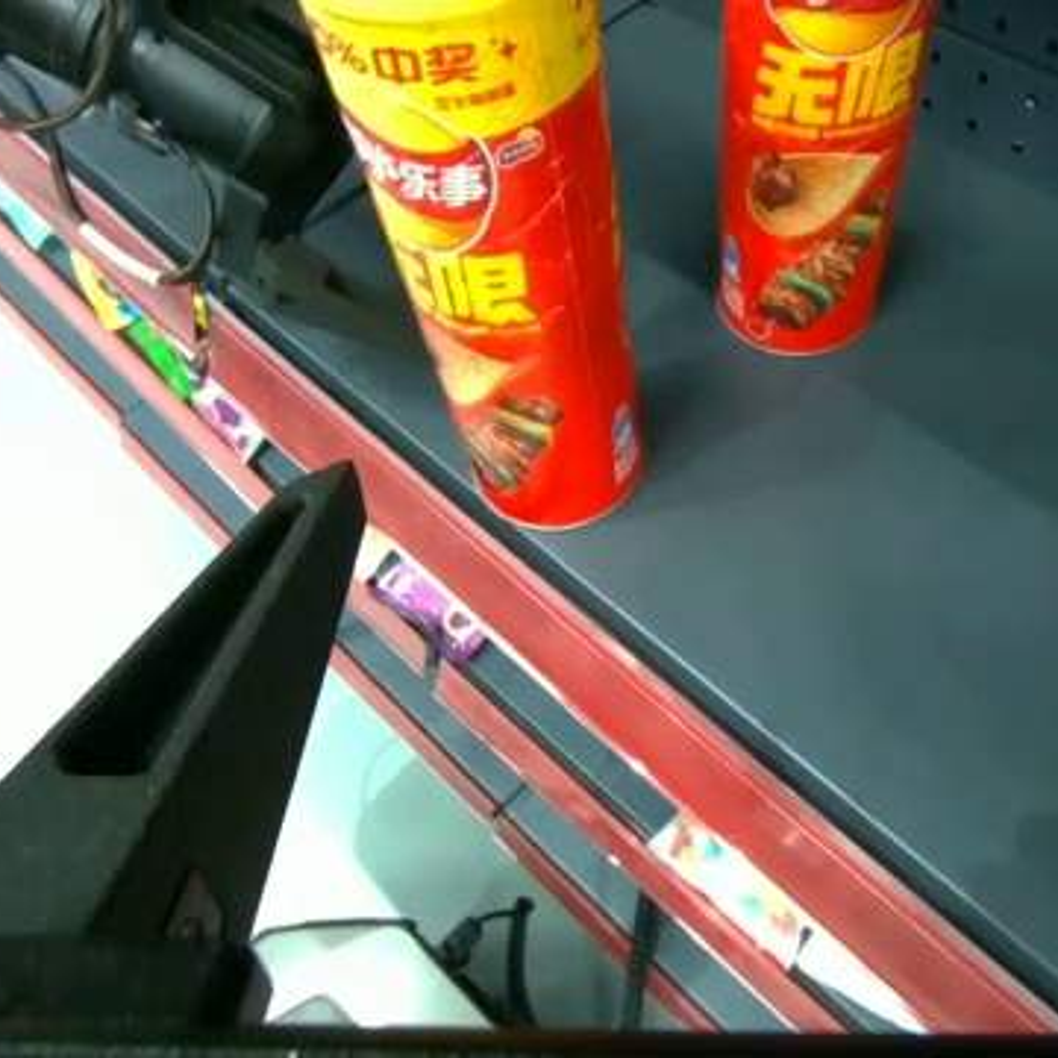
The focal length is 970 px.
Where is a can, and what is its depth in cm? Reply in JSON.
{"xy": [824, 57], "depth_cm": 28.0}
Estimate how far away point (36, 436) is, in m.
1.54
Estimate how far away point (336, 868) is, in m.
1.21
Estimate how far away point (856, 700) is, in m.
0.32
